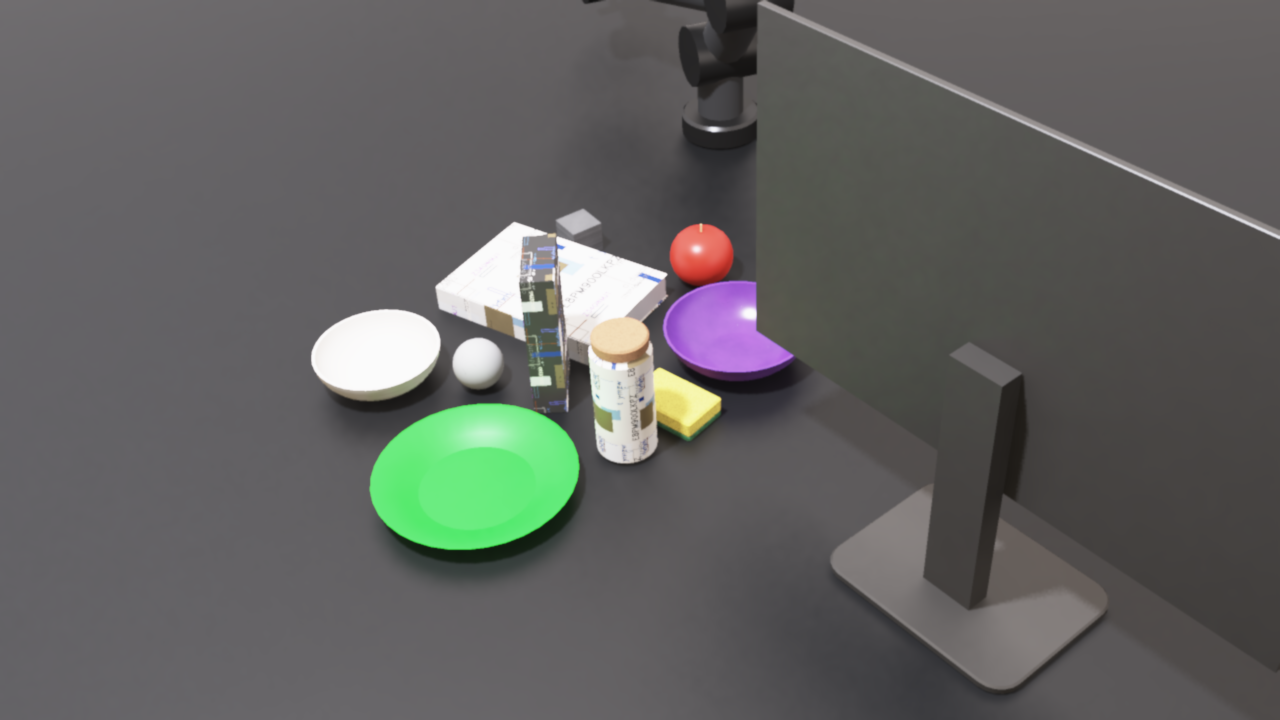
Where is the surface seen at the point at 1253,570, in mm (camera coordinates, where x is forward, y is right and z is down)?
(1041, 451, 155)

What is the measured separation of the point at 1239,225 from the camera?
0.920m

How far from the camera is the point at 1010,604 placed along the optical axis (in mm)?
1303

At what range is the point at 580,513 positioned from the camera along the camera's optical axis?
4.703 feet

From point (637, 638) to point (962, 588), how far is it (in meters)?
0.301

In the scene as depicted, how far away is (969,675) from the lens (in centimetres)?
124.6

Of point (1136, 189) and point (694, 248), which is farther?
point (694, 248)

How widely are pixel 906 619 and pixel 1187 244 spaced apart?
0.478 metres

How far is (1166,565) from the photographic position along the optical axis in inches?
43.70

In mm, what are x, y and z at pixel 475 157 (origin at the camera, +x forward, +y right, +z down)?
(1982, -230, -283)

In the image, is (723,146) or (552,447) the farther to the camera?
(723,146)

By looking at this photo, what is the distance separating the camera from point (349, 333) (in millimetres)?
1639

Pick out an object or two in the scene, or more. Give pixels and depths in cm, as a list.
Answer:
- ball [478, 363]: 155.4 cm
- jar [623, 389]: 141.5 cm

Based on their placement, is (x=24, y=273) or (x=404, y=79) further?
(x=404, y=79)

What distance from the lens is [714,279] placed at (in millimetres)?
1695

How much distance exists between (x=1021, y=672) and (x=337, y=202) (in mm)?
1109

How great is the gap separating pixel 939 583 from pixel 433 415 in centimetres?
56.1

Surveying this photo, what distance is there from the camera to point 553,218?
72.95 inches
